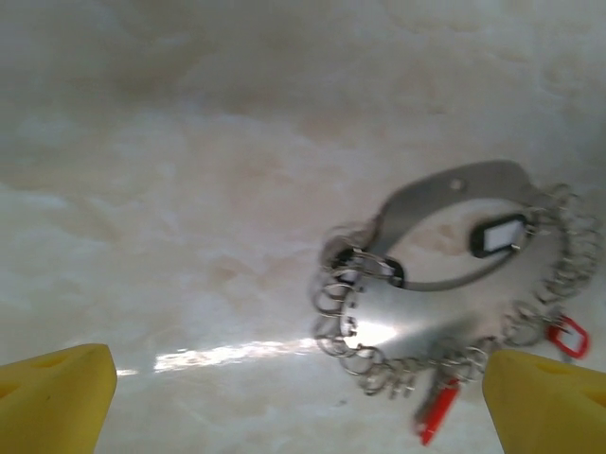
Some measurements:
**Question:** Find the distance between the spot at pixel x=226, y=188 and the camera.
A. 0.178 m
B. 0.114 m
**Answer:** A. 0.178 m

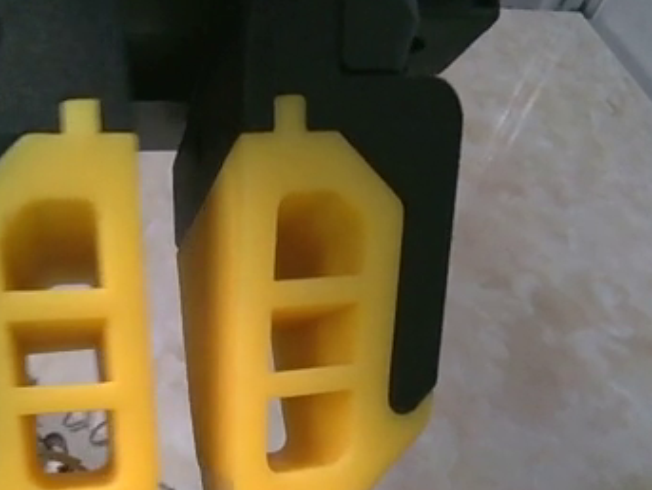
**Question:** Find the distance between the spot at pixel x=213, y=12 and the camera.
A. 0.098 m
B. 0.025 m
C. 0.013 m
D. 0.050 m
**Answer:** A. 0.098 m

